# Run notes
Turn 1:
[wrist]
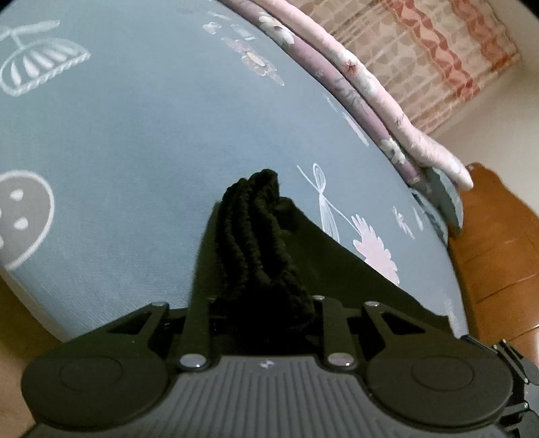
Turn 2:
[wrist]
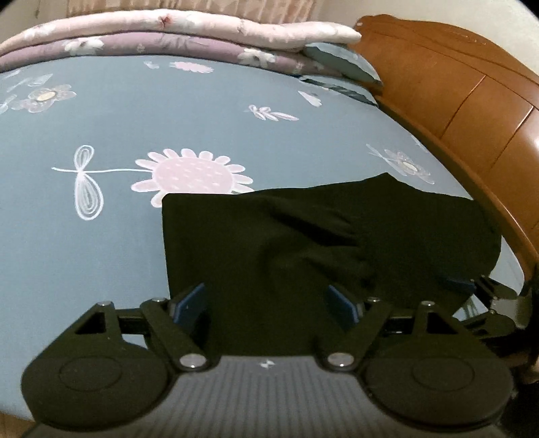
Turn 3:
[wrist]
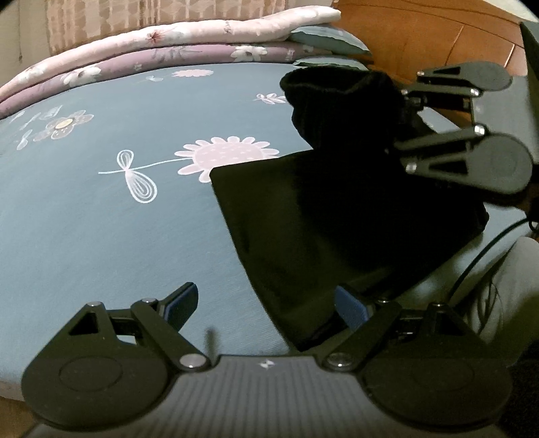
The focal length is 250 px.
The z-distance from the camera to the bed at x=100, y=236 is 0.226 meters.
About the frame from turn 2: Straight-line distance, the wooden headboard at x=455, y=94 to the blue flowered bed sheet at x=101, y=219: 1.185 meters.
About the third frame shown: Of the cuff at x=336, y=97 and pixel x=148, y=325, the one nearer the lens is pixel x=148, y=325.
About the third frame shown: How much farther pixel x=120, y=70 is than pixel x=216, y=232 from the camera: 0.518 meters.
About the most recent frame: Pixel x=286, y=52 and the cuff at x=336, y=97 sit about 1.102 meters from each other.
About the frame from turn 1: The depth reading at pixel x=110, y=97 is 0.160 meters.
